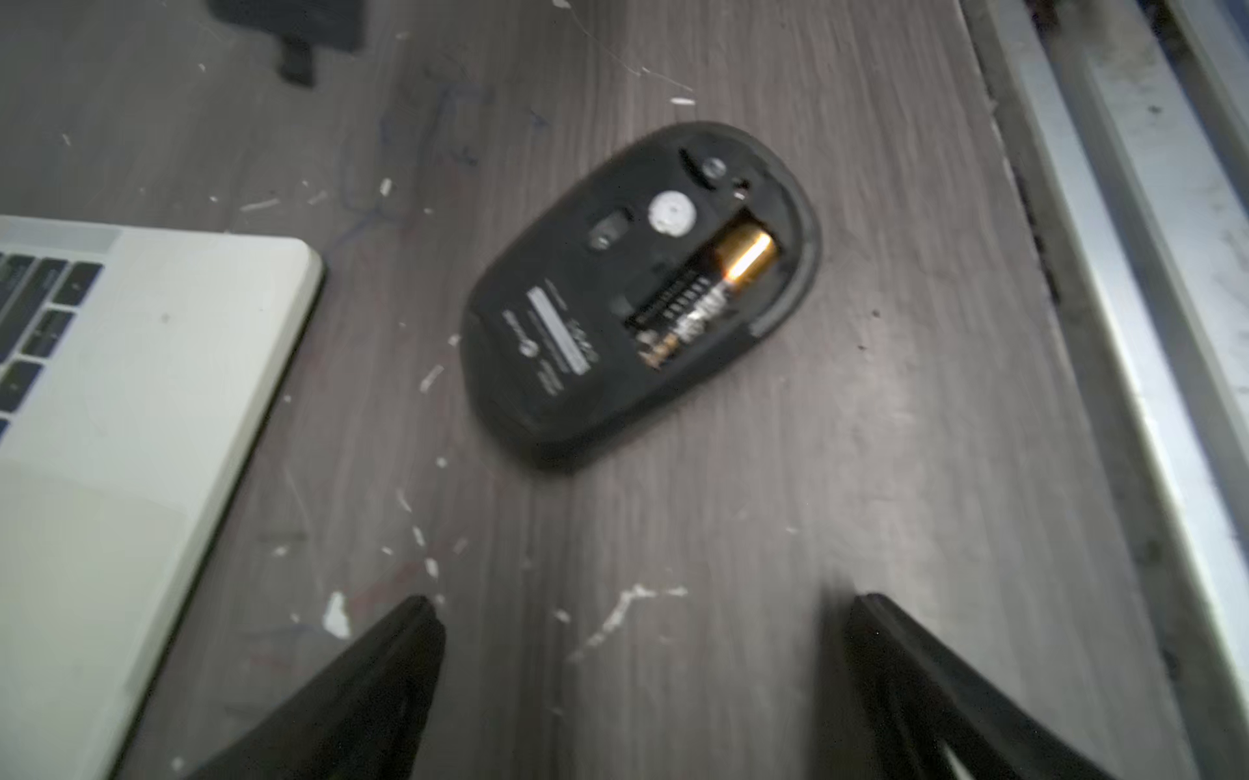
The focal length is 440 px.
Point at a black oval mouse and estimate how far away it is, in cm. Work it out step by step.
Pixel: (661, 269)
Edges: (562, 197), (699, 381)
Apparent size = sqrt((699 - 562)**2 + (381 - 197)**2) = 229 px
True size ~ 5.8 cm
Distance = focal length * true size / apparent size = 440 * 5.8 / 229 = 11.1 cm
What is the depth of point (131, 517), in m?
0.126
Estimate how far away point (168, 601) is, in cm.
11.9
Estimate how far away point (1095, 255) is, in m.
0.116
